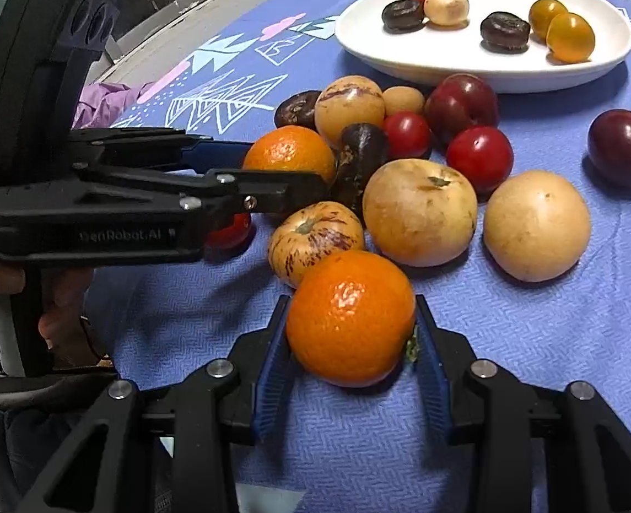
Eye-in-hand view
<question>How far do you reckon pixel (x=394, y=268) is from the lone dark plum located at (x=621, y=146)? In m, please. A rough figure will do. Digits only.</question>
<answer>0.12</answer>
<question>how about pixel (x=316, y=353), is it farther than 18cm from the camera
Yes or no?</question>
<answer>no</answer>
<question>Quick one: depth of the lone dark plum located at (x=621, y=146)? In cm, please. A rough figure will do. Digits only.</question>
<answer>10</answer>
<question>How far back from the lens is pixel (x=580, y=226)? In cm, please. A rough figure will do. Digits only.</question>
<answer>9</answer>
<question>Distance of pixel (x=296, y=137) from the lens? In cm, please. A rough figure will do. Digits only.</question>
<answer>16</answer>
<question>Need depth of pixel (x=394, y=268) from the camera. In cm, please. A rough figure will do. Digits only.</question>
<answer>11</answer>
